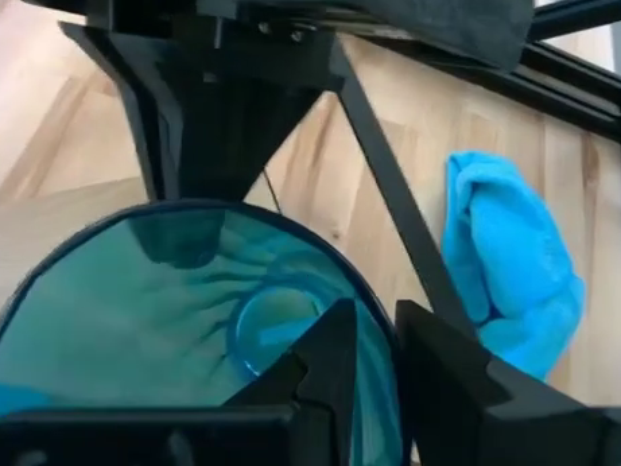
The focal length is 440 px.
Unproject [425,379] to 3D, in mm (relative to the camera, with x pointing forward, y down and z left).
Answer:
(78, 27, -21)

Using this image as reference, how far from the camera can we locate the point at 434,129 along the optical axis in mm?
397

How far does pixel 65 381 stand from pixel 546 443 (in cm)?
10.4

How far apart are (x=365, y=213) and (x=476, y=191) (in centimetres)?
8.6

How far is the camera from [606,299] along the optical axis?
1.225 ft

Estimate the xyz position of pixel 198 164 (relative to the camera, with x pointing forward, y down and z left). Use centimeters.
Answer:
(13.2, -2.0, 3.3)

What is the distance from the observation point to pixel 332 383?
64mm

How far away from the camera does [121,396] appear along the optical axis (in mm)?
109

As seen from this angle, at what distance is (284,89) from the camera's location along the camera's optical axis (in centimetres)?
13.1

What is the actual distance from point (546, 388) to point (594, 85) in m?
0.51

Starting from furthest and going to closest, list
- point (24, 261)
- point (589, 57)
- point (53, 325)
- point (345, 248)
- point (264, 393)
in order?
point (589, 57)
point (345, 248)
point (24, 261)
point (53, 325)
point (264, 393)

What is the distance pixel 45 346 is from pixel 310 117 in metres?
0.30

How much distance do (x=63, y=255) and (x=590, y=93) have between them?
1.733 feet

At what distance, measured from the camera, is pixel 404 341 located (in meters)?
0.09

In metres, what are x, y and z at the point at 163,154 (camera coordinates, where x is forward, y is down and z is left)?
(0.136, -0.024, 0.044)

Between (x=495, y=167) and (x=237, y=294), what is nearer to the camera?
(x=237, y=294)

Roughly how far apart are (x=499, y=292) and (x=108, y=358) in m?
0.26

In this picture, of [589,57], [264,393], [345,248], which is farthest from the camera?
[589,57]

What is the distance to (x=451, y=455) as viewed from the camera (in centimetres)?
6.6

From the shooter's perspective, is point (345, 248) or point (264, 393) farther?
point (345, 248)

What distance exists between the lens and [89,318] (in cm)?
10.8

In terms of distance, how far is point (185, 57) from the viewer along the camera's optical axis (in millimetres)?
112

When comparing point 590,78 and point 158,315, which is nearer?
point 158,315
